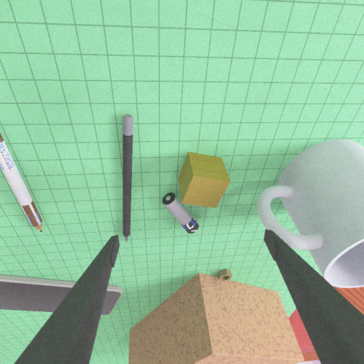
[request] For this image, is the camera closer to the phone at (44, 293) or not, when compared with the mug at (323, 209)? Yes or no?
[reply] No
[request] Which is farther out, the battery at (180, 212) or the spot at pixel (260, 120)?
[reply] The battery at (180, 212)
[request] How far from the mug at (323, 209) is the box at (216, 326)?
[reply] 192 mm
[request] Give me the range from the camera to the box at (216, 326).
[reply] 295 mm
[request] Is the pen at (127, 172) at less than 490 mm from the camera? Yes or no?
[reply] Yes
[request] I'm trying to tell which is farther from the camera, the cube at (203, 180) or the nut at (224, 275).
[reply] The nut
